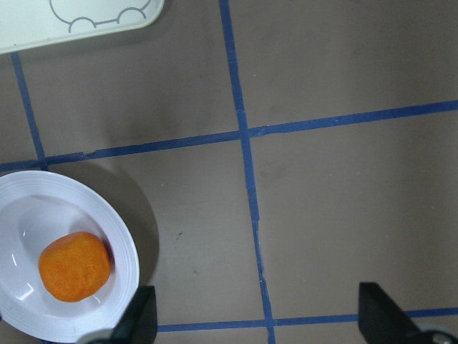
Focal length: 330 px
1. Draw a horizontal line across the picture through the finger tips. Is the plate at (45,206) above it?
Yes.
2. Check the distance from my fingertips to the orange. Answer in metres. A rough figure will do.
0.28m.
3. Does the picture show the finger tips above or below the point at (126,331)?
Above.
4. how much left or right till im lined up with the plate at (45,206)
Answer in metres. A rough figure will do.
Left by 0.23m.
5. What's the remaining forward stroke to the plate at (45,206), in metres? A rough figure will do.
0.24m.
